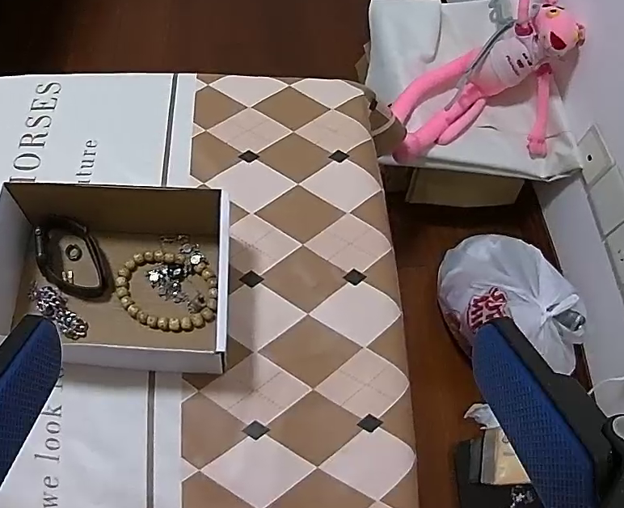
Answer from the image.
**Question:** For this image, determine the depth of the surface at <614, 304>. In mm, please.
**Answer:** 722

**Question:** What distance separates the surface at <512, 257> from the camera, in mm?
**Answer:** 808

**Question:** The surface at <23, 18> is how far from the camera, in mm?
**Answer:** 1083

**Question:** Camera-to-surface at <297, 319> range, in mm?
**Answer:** 389

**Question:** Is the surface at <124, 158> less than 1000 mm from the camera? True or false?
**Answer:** true

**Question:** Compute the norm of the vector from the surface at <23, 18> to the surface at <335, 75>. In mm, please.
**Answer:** 870

